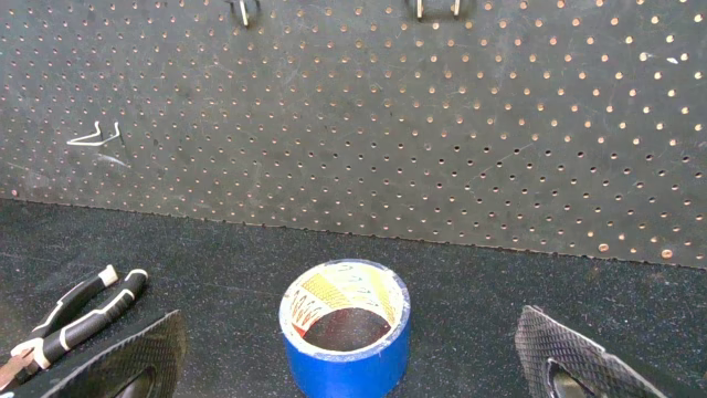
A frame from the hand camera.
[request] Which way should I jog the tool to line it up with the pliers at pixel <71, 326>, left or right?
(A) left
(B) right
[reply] (A) left
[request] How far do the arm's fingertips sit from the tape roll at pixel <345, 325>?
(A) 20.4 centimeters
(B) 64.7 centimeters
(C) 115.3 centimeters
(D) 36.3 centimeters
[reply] (A) 20.4 centimeters
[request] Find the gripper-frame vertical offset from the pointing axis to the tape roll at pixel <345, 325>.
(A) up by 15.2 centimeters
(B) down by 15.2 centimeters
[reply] (B) down by 15.2 centimeters
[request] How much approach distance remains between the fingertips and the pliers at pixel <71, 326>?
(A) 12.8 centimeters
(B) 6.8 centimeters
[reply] (A) 12.8 centimeters
